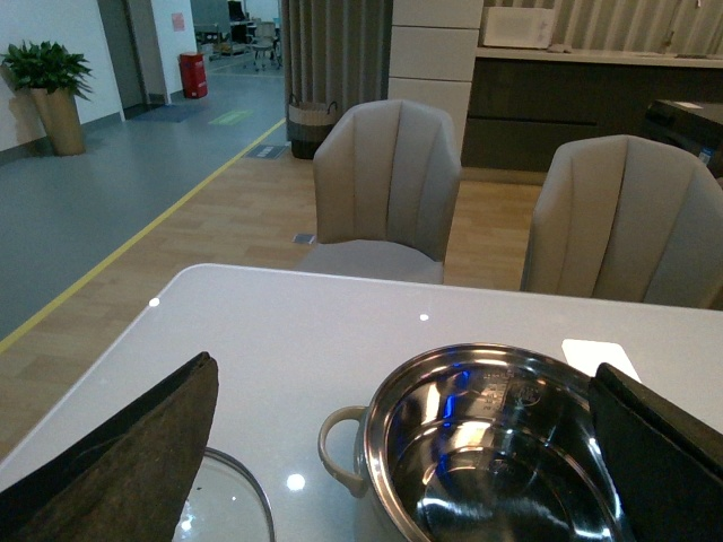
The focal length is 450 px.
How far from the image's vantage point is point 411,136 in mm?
1457

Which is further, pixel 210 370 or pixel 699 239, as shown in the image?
pixel 699 239

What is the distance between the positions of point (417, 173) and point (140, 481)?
147.8 centimetres

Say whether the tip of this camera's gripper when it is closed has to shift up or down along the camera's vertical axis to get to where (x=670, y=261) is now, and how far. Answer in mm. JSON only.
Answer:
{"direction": "up", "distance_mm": 63}

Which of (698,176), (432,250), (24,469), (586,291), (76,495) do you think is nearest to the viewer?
(76,495)

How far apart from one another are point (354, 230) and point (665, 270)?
0.960 meters

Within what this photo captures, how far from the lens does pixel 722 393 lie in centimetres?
60.9

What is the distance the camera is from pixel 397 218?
159.5 centimetres

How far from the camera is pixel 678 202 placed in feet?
3.624

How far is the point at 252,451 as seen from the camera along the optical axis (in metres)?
0.507

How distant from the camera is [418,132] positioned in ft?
4.730

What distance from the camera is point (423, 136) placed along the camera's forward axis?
143.7 centimetres

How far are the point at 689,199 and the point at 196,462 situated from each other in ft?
4.313

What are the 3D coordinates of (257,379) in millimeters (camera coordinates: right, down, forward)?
(-140, 137, 607)

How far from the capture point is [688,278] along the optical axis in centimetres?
111.3

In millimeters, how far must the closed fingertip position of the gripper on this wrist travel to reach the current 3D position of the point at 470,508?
375

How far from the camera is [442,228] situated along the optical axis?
145.8 centimetres

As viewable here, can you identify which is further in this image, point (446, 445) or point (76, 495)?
point (446, 445)

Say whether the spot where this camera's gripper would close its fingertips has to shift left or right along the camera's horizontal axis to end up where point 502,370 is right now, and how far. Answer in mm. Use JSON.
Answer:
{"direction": "right", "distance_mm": 127}

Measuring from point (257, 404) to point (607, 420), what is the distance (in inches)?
20.66

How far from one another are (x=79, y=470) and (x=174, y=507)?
2.5cm

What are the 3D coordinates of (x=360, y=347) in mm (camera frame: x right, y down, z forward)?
(0, 103, 671)

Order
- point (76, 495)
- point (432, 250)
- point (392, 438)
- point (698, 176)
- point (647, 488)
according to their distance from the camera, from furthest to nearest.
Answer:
point (432, 250), point (698, 176), point (392, 438), point (647, 488), point (76, 495)

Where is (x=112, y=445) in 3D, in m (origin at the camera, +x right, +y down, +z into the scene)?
(-0.038, 0.026, 0.069)

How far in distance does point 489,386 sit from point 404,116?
1.199 m

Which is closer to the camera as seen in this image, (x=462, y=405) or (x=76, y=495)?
(x=76, y=495)

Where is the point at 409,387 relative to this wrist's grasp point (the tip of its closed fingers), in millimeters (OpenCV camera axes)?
(36, 79, 311)
